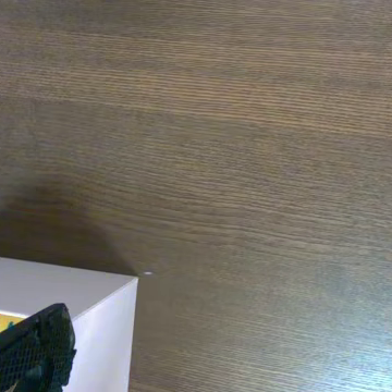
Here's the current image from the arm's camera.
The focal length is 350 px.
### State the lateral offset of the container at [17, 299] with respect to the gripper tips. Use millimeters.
145 millimeters left

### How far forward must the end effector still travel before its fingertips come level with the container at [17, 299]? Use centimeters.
approximately 10.5 centimeters

